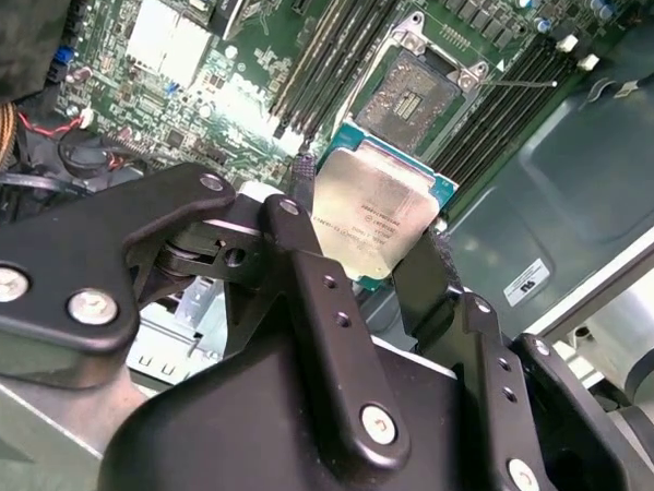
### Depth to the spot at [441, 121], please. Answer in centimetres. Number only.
31.3

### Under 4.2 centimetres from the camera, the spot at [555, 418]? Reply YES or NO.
NO

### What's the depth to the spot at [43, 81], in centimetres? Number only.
27.7

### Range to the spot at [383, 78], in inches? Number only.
11.6

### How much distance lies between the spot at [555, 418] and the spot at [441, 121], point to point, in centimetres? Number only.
25.3

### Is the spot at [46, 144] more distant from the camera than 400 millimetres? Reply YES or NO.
NO

